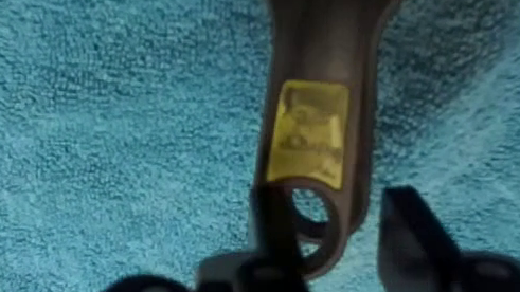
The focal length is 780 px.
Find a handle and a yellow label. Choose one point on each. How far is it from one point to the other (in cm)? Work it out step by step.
Handle: pixel (329, 10), depth ≈ 15.7 cm
Yellow label: pixel (310, 110), depth ≈ 16.6 cm
Offset in the image plane ≈ 2.0 cm
Depth offset = 16.6 - 15.7 = 0.9 cm
Distance = √(offset in the image plane² + depth offset²) = √(2.0² + 0.9²) = 2.2 cm
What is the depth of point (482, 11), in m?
0.193
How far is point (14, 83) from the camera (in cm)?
22.7
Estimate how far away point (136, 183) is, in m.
0.243
